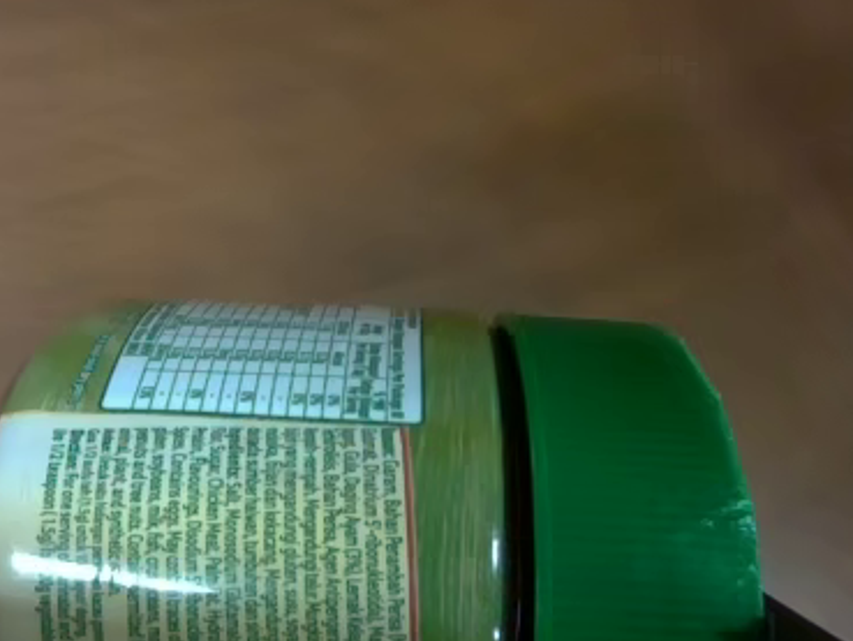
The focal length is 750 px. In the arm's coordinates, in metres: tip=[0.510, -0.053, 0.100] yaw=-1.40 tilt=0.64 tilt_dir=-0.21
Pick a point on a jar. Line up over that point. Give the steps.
Jar: at (331, 517)
Spot straight below the gripper: (209, 498)
Error right in the picture ≈ -0.006 m (as if seen from straight overhead; perspective puts the point's pixel right of the landing spot)
Error up in the picture ≈ 0.011 m (as if seen from straight overhead; perspective puts the point's pixel below the landing spot)
Picture right, in the arm's axes = (cos(yaw), sin(yaw)) = (cos(-1.40), sin(-1.40)) = (0.170, -0.985)
Picture up, in the arm's axes = (-sin(yaw), cos(yaw)) = (0.985, 0.170)
Move = error right × picture right + error up × picture up = -0.006 × (0.170, -0.985) + 0.011 × (0.985, 0.170) = (0.010, 0.008) m
Goal = tip + move = (0.510, -0.053) + (0.010, 0.008) = (0.520, -0.045) m
Distance to move = √(0.010² + 0.008²) = 0.013 m
Lined up to begin with (within 0.02 m)? 0.013 < 0.02, so yes
